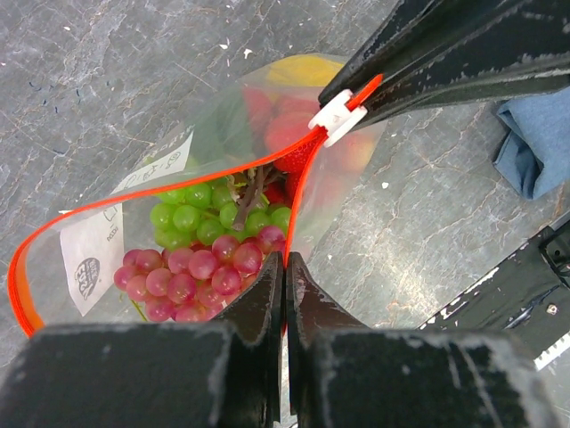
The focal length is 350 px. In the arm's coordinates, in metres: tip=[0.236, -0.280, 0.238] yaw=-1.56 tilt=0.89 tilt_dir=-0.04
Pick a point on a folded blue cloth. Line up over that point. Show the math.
Folded blue cloth: pixel (534, 143)
Going straight down, the gripper lands at: (279, 245)
Error right in the picture ≈ 0.253 m
Error up in the picture ≈ 0.087 m
Picture right, in the arm's axes = (cos(yaw), sin(yaw)) = (cos(-1.56), sin(-1.56)) = (0.011, -1.000)
Picture up, in the arm's axes = (-sin(yaw), cos(yaw)) = (1.000, 0.011)
Move = error right * picture right + error up * picture up = 0.253 * (0.011, -1.000) + 0.087 * (1.000, 0.011) = (0.090, -0.252) m
New position = tip + move = (0.236, -0.280) + (0.090, -0.252) = (0.326, -0.532) m
Length of the move = sqrt(0.090^2 + (-0.252)^2) = 0.268 m
Already lined up (within 0.02 m)? 0.268 >= 0.02, so no
